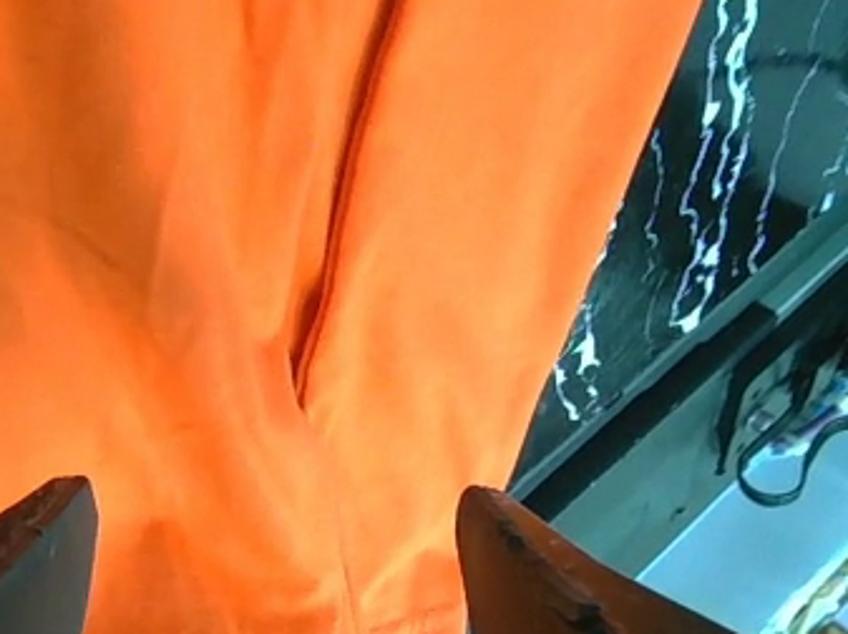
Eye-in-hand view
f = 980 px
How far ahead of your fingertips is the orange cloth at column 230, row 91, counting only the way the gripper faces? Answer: 2.2 in
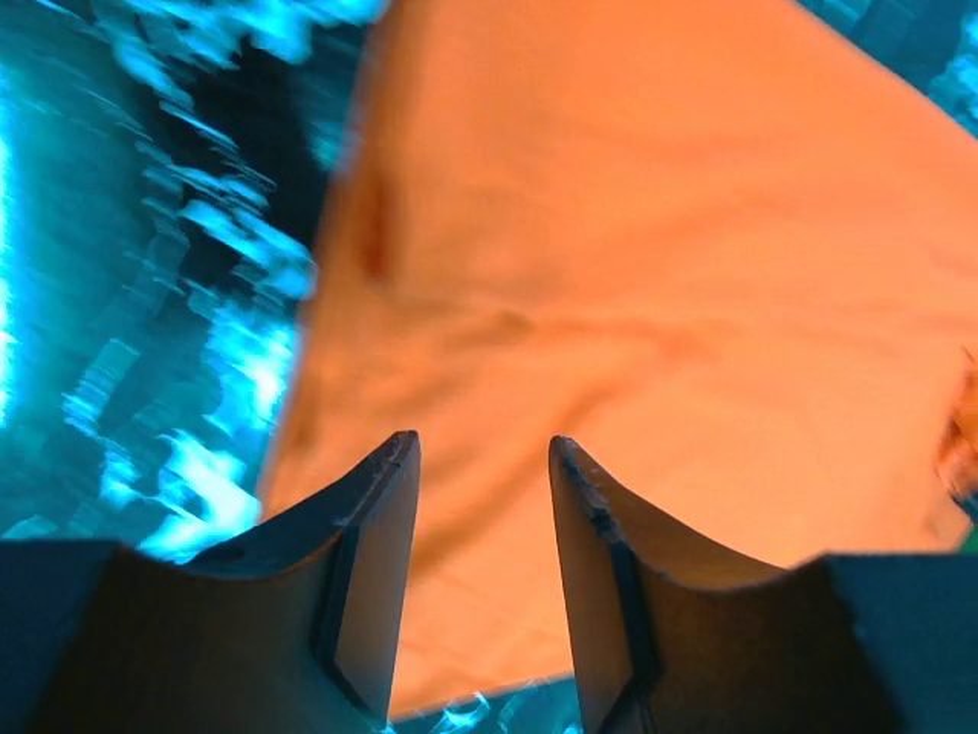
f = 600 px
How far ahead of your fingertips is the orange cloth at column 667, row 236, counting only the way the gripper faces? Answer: 3.6 in
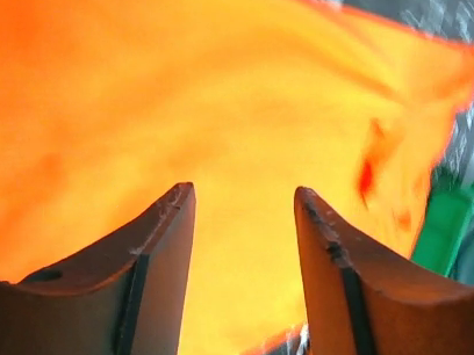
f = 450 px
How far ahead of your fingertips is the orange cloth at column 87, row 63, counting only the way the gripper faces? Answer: 2.9 in
